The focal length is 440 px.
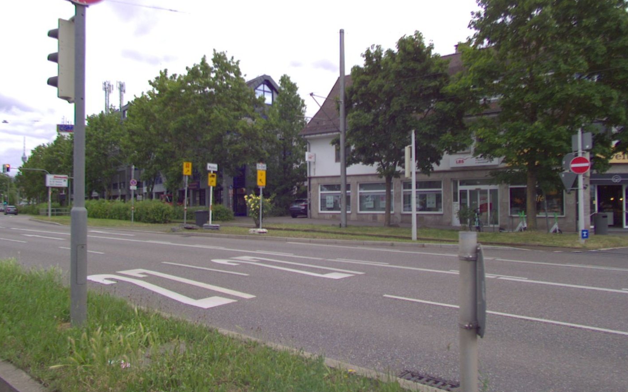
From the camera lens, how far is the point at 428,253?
13428 millimetres

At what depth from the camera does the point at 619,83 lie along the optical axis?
19.6 metres

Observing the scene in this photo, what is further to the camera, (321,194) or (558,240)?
(321,194)

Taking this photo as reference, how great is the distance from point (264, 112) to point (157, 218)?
43.5ft

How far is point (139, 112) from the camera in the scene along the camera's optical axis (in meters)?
46.3

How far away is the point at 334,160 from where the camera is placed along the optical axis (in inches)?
1293

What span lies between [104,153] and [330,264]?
5481 centimetres

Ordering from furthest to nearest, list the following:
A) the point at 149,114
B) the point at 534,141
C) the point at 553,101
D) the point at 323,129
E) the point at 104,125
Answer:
the point at 104,125 > the point at 149,114 > the point at 323,129 > the point at 534,141 > the point at 553,101

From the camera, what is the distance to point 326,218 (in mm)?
33189

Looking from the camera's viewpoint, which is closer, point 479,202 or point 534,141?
point 534,141

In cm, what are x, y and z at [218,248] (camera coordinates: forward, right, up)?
(1473, -320, -171)

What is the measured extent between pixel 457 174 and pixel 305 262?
63.8 ft

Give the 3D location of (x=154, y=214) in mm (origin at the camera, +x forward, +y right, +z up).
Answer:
(29663, -10883, -1235)

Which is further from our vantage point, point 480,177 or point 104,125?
point 104,125

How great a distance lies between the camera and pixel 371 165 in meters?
26.7

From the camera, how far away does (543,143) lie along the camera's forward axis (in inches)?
681

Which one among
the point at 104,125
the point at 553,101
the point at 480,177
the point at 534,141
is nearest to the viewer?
the point at 553,101

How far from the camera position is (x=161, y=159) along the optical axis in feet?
136

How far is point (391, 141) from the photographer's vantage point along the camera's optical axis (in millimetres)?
22049

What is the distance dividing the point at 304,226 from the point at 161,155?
21855 millimetres

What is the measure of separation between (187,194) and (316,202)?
2786 centimetres

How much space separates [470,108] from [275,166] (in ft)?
67.1

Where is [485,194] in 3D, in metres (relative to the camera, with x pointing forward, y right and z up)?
(29.54, 11.11, 0.10)
